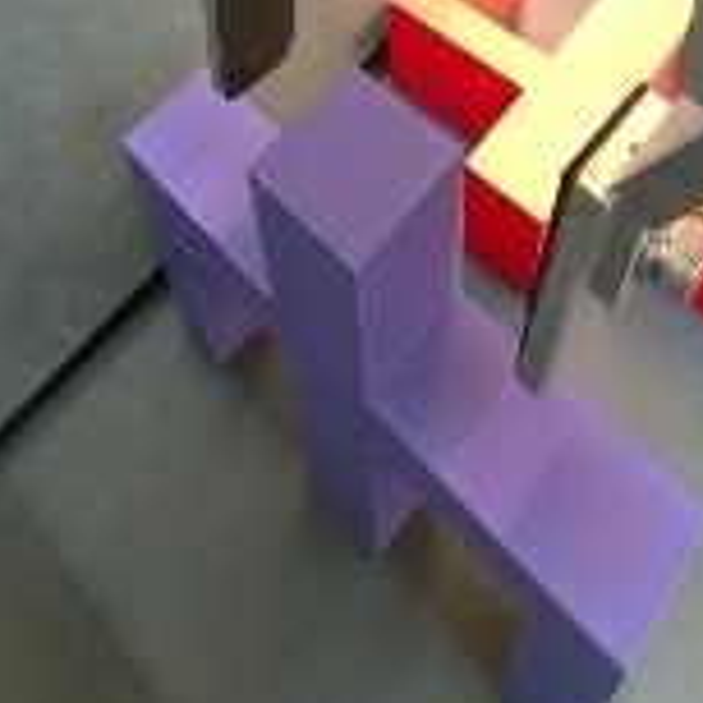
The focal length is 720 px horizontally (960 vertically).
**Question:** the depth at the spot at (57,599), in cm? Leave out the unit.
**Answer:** 19.8

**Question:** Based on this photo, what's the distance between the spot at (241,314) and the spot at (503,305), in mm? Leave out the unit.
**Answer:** 88

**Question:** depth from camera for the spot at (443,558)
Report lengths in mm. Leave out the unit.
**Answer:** 209

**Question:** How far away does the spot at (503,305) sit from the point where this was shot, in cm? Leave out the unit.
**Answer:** 24.4

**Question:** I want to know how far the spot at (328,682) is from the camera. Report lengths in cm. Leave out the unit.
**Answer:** 19.7

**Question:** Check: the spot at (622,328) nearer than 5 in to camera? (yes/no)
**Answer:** No.

